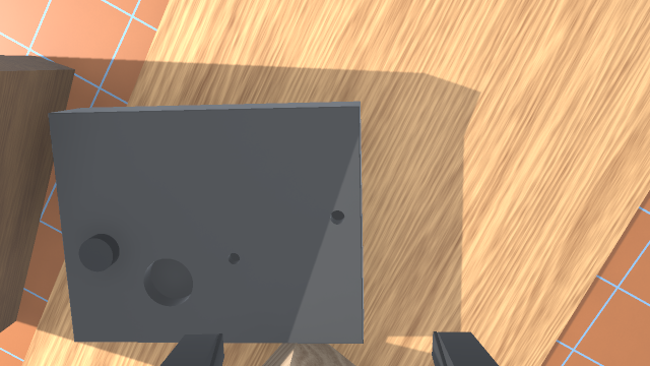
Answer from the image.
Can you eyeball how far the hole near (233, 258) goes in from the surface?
0.6 centimetres

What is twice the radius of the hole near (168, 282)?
2.5 centimetres

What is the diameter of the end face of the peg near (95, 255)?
1.7 centimetres

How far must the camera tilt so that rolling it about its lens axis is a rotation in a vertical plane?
78 deg

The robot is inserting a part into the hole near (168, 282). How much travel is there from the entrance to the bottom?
1.0 centimetres

